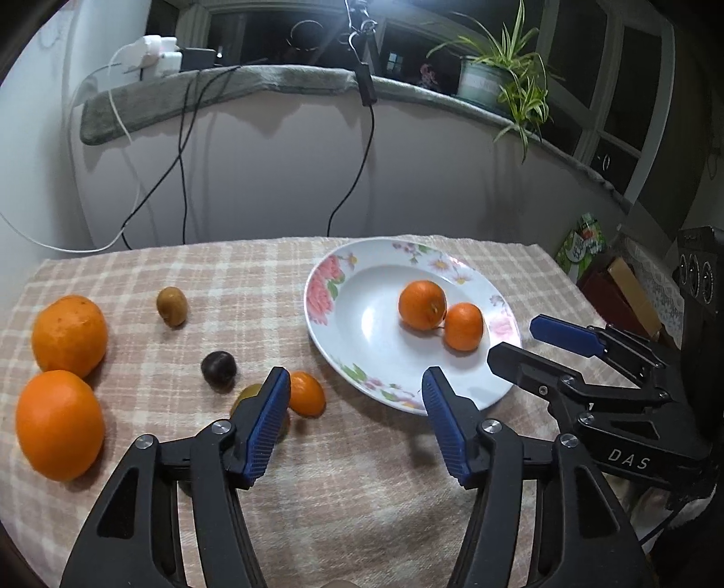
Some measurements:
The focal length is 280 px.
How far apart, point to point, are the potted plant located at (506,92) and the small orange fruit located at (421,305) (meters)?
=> As the crow flies, the potted plant located at (506,92) to the small orange fruit located at (421,305) is 0.370 m.
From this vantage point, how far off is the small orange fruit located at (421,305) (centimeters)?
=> The small orange fruit located at (421,305) is at a depth of 20.2 cm.
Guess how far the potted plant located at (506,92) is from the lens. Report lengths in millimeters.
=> The depth of the potted plant located at (506,92) is 283 mm.
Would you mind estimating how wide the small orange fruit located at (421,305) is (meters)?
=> A grasp on the small orange fruit located at (421,305) requires a jaw opening of about 0.037 m.
